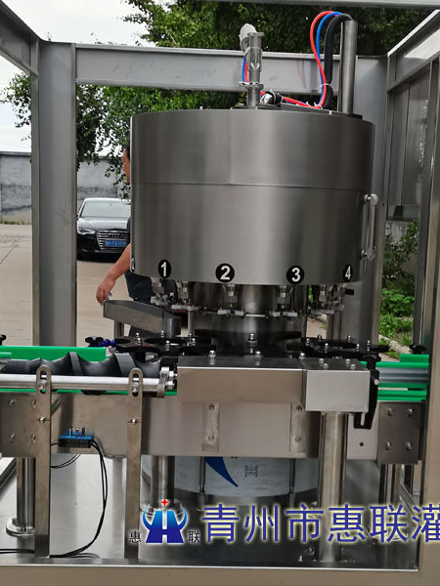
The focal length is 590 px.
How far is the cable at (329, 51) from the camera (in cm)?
148.6
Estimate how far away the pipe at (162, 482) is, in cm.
142.3
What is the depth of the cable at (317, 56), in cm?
147.9
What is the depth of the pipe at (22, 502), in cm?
131.6
